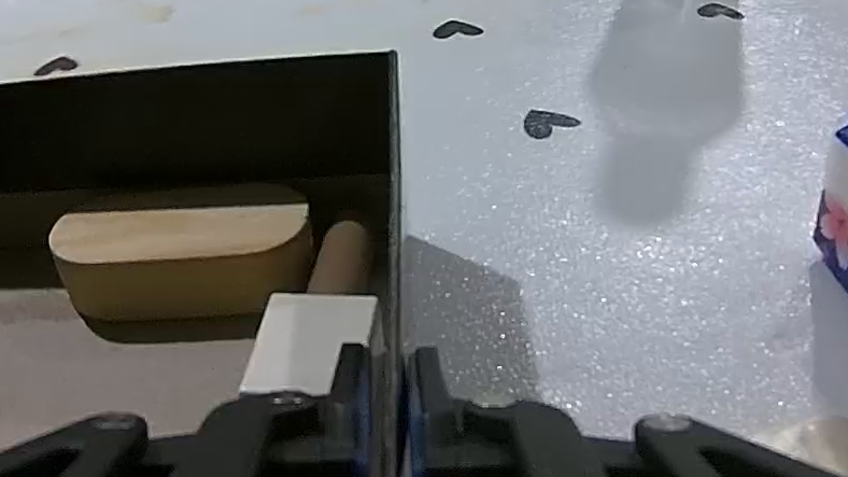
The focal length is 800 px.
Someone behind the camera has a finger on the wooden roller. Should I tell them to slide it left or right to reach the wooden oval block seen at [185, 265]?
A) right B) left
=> B)
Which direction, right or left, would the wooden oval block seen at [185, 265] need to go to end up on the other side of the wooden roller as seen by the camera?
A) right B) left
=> A)
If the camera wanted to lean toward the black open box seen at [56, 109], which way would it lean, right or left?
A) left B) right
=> A)
